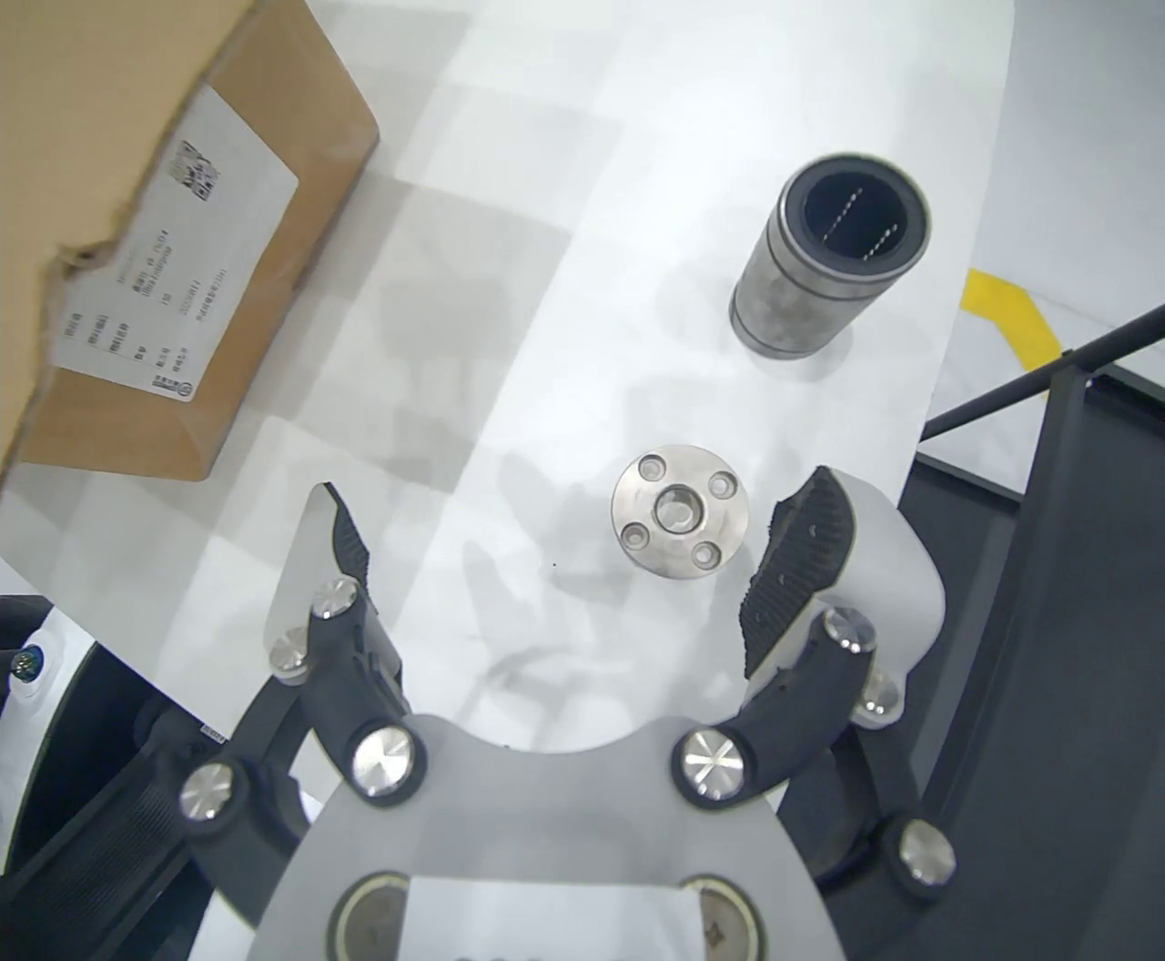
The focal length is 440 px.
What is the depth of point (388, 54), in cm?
26.9
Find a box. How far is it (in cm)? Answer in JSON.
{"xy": [184, 155], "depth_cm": 16.3}
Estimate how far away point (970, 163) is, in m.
0.21
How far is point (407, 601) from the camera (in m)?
0.21
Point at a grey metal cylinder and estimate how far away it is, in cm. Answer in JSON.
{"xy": [847, 225], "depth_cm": 16.1}
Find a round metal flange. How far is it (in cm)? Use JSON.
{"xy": [677, 505], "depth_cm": 19.6}
